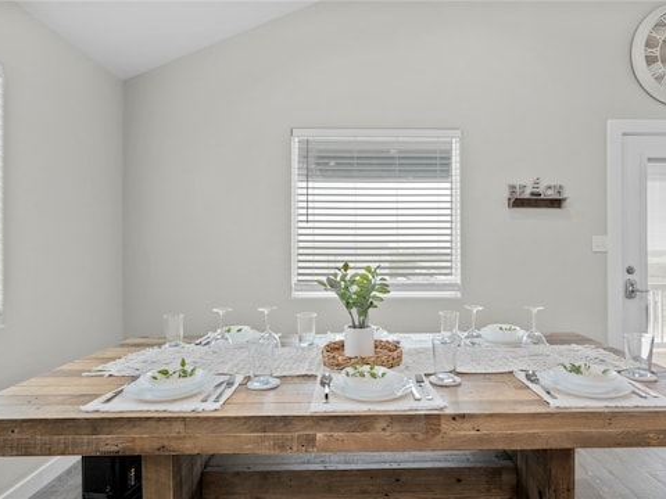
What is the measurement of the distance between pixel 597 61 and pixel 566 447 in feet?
9.06

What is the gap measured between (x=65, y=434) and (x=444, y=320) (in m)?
1.29

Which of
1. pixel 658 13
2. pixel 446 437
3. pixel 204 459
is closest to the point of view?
pixel 446 437

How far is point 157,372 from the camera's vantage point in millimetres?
1430

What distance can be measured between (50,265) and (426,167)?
222 cm

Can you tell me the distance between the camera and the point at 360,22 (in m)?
3.06

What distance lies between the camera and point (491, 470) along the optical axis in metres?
1.88

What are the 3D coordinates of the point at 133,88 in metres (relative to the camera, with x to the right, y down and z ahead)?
(-1.28, -1.05, 3.13)

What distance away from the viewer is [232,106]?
10.2 ft

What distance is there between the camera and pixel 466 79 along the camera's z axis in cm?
304

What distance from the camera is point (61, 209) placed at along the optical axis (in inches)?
101

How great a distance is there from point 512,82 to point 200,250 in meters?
2.33

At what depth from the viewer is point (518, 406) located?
1.27 metres

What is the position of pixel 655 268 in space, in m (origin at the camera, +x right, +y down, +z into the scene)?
(2.18, 0.13, 3.05)

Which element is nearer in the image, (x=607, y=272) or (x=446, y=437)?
(x=446, y=437)

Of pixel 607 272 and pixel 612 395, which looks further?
pixel 607 272

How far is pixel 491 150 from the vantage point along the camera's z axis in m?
3.03

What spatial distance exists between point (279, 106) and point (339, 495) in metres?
2.30

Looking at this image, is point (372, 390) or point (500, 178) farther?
point (500, 178)

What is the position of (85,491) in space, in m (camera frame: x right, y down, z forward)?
(-1.02, 1.00, 2.01)

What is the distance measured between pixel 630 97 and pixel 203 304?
313cm

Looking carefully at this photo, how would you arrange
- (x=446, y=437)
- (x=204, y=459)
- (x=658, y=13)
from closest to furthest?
(x=446, y=437) < (x=204, y=459) < (x=658, y=13)

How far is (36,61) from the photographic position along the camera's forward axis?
7.84ft
